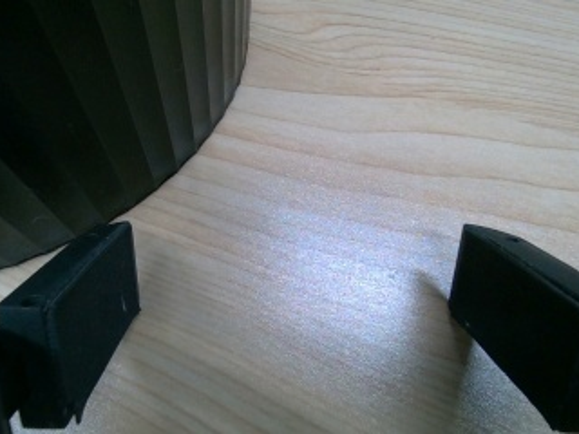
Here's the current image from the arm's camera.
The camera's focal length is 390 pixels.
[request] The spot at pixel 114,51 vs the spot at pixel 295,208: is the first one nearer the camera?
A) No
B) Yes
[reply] B
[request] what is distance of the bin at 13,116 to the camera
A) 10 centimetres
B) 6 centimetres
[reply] B
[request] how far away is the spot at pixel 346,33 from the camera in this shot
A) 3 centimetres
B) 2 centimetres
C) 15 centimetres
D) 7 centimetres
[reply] C
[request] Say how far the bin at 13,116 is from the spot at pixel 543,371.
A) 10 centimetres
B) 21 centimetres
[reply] A
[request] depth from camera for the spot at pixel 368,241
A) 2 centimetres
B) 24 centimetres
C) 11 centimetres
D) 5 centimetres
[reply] C
